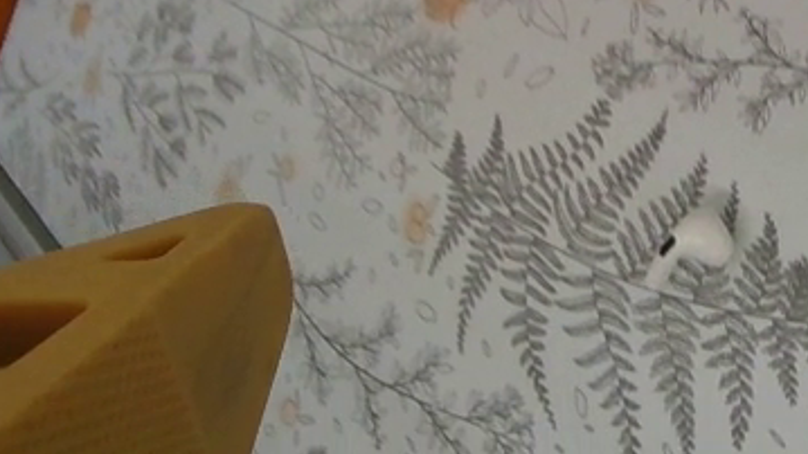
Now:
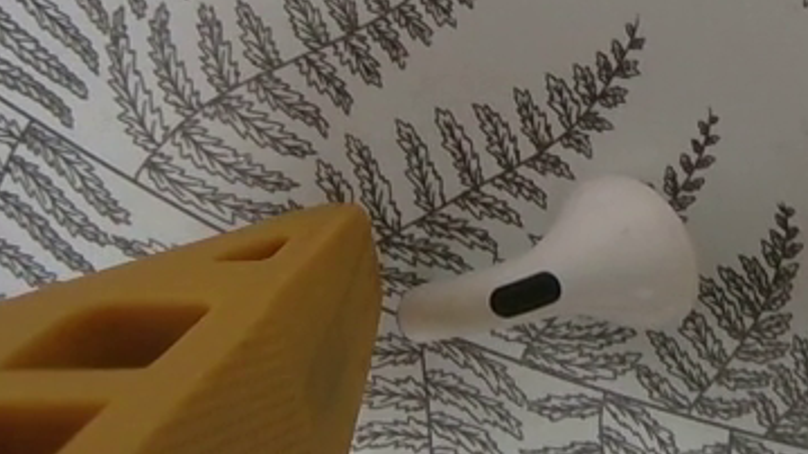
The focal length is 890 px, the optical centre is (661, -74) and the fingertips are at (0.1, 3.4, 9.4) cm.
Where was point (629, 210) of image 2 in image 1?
[701, 215]
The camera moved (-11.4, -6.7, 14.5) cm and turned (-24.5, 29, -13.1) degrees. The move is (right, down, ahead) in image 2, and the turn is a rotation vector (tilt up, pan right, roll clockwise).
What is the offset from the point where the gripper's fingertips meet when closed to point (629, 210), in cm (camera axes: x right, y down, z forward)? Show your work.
Same point in image 1: (701, 215)
Lens distortion: small
With the camera's turn undone = (701, 215) rotated by (24.5, -29, 13.1) degrees = (195, -225)
Disparity in y = -225 - 210 = -435 px
Pixels from centre = -225 - (-74) = -151 px
Depth = (focal length · move down - pixels from centre · move ahead) / disparity = (890 · (-6.7) - (-151) · 14.5) / (-435) = (-5963 - (-2189.5)) / (-435) = -3773.5 / (-435) = 8.7 cm
Right of the camera = (x - centre x) · depth / focal length = (629 - 661) · 8.7 / 890 = -0.3 cm
Down from the camera = (y - centre y) · depth / focal length = (210 - (-74)) · 8.7 / 890 = 2.8 cm
Offset = (right, down, depth) - fingertips = (-0.3, 2.8, 8.7) - (0.1, 3.4, 9.4) = (-0.4, -0.6, -0.7) cm
Between the fingers? yes
